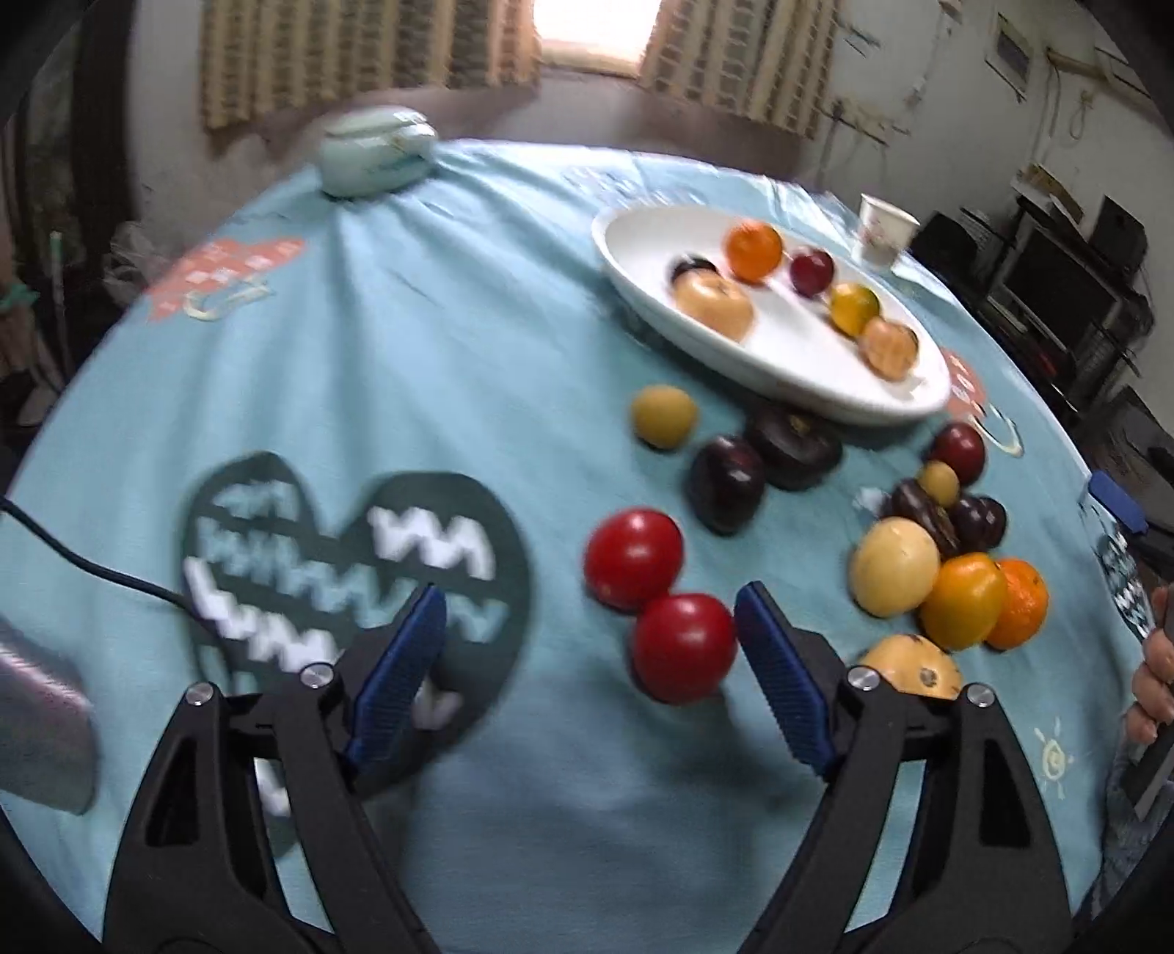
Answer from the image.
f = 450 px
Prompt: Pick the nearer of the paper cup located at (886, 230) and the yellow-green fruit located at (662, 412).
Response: the yellow-green fruit

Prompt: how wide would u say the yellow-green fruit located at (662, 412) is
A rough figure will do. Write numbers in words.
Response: three centimetres

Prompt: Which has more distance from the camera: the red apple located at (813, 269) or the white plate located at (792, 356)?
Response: the red apple

